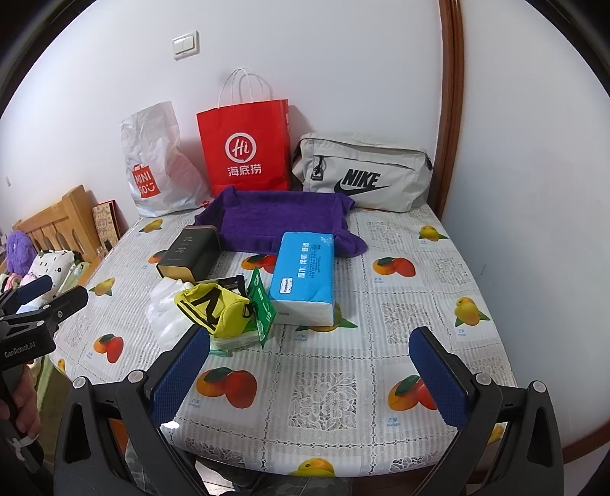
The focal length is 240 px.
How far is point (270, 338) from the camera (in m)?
0.315
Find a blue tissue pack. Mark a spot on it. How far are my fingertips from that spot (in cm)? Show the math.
Where the fingertips would meet: at (311, 324), depth ≈ 12.9 cm
Blue tissue pack: at (301, 283), depth ≈ 31.7 cm
Forward = object depth - fingertip depth = 31.7 - 12.9 = 18.8 cm
Right of the fingertips ≈ -1.2 cm
Down from the fingertips ≈ -0.5 cm
Total distance = sqrt(forward^2 + right^2 + down^2) = sqrt(18.8^2 + (-1.2)^2 + (-0.5)^2) = 18.8 cm
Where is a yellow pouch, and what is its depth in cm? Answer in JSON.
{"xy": [217, 309], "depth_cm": 29.2}
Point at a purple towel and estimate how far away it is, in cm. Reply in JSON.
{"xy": [251, 221], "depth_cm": 54.6}
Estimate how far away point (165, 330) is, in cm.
30.4
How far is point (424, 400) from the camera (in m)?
0.232
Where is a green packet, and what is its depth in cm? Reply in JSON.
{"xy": [263, 309], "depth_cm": 29.4}
